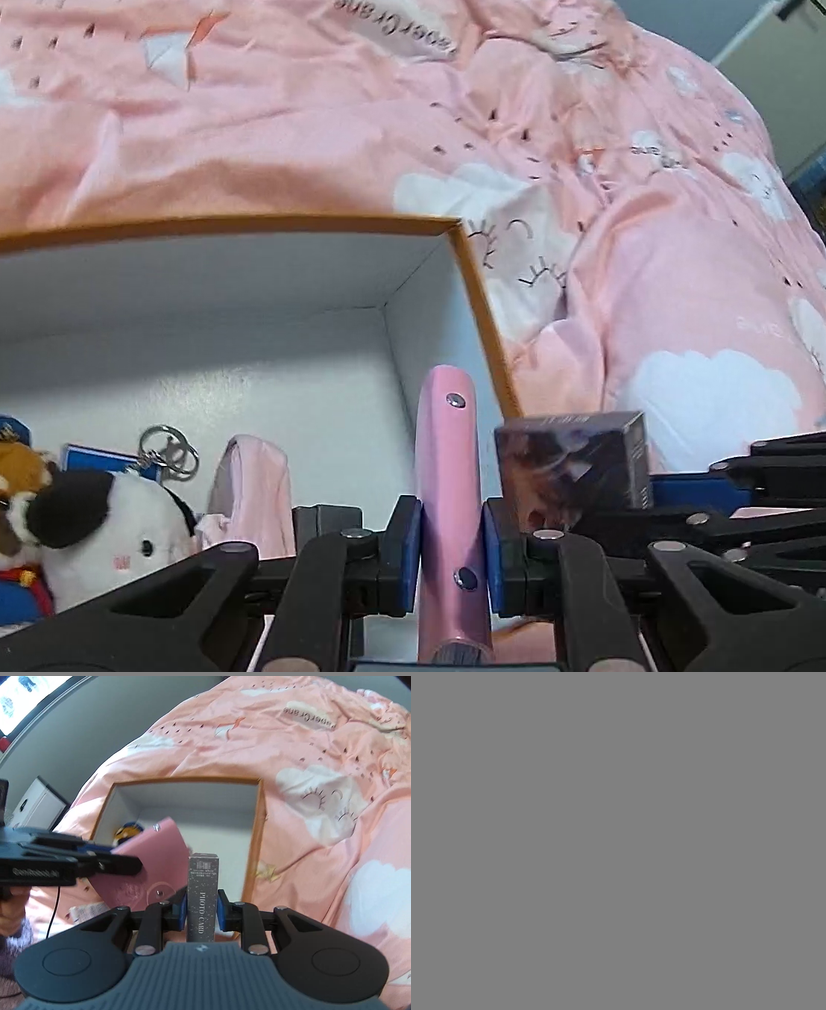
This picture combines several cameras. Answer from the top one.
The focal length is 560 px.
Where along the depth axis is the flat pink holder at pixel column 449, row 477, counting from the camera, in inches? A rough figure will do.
Close to 6 in.
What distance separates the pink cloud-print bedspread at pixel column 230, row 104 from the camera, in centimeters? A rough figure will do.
42 cm.
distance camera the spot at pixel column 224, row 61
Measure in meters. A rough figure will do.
Its depth is about 0.45 m.
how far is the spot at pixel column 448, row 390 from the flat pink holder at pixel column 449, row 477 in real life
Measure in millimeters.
Best guess: 33 mm.
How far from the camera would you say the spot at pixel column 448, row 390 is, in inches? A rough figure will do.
7 in.
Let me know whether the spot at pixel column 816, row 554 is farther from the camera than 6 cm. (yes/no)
yes
